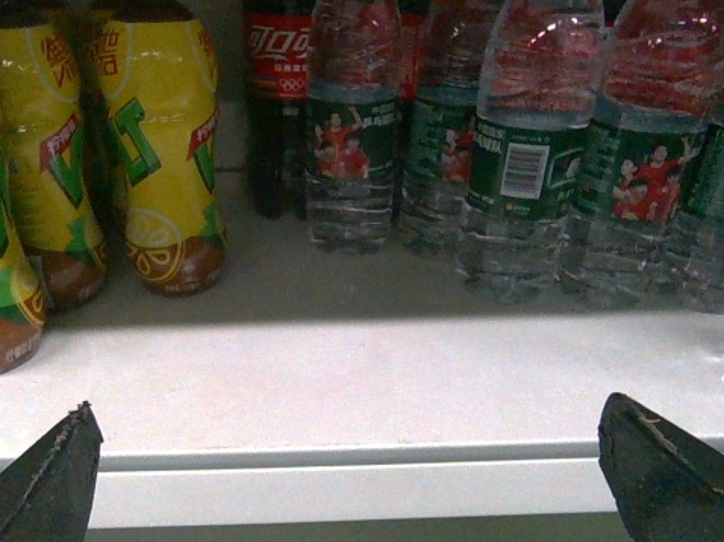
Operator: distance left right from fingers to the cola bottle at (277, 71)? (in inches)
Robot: left 0.7 in
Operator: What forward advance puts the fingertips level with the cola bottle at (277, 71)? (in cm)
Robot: about 39.7 cm
